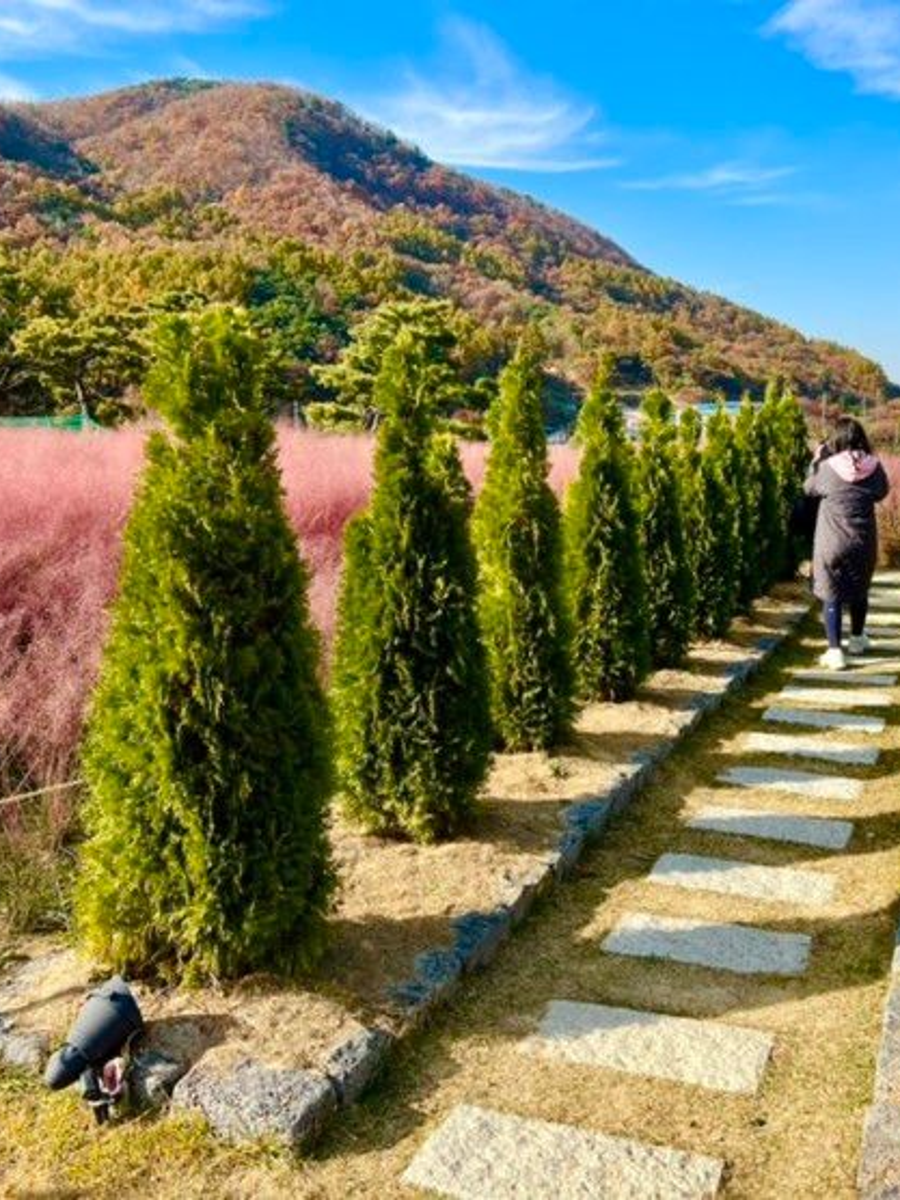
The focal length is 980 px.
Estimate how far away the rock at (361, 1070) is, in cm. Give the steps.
Edge pixels: (390, 1033), (335, 1093)
Real span ≈ 22.5 cm
Span in the image = sqrt((390 - 335)^2 + (1093 - 1033)^2) = 81 px
Distance from the camera = focal length * real span / span in the image = 980 * 22.5 / 81 = 272.2 cm
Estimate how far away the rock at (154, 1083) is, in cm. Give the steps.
Edge pixels: (128, 1071), (187, 1071)
Real span ≈ 15.7 cm
Span in the image = 187 - 128 = 59 px
Distance from the camera = focal length * real span / span in the image = 980 * 15.7 / 59 = 260.8 cm
